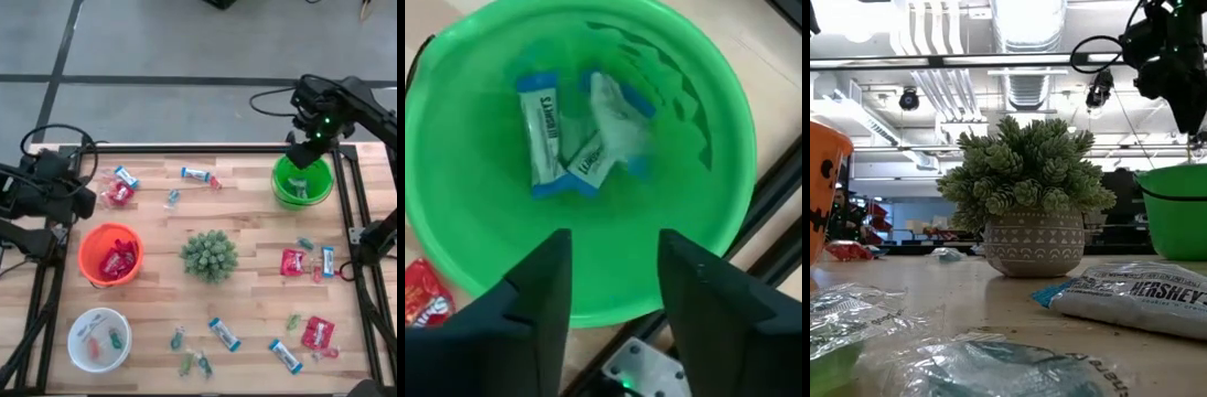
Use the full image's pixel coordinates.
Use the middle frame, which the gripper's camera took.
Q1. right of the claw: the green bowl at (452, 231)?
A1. no

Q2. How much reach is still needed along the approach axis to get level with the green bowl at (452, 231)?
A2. about 0.081 m

